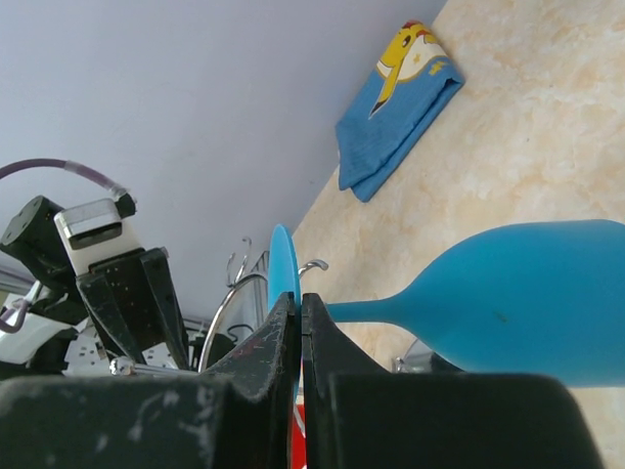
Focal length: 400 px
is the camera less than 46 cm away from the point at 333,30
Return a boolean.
false
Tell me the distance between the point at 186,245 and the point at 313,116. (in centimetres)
40.8
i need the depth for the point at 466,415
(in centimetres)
3.2
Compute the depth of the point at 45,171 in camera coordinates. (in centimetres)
76.1
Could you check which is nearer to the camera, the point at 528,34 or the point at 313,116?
point at 528,34
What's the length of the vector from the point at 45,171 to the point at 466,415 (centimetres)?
90.8
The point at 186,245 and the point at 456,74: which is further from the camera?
point at 186,245
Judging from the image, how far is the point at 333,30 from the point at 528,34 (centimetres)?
33.0
